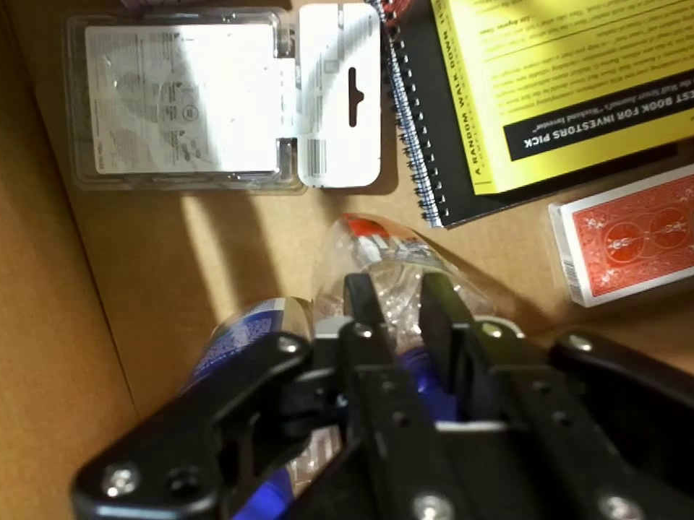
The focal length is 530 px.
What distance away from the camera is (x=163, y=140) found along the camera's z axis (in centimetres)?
29.2

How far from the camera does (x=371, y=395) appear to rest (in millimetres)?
97

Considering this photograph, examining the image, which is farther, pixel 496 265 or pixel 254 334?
pixel 496 265

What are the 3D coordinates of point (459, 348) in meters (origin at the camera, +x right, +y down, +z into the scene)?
(0.029, 0.023, 0.140)

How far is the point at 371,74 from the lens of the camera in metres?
0.30

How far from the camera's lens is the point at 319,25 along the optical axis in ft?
0.96

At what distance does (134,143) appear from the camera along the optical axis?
291mm

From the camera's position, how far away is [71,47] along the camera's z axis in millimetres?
281

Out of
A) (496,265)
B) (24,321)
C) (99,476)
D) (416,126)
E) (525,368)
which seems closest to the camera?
(99,476)

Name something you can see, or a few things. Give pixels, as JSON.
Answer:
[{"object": "bottle", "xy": [396, 253]}]

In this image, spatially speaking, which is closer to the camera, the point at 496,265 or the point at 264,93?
the point at 264,93

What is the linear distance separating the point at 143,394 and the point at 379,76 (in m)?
0.24

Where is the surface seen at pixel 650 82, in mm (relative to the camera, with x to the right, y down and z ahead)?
(159, -93, 293)

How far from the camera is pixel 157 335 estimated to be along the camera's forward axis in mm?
328

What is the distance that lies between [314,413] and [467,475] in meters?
0.04

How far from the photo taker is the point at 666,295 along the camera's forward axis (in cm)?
34.2

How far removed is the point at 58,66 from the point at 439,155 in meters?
0.23

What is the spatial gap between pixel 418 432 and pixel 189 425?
0.04m
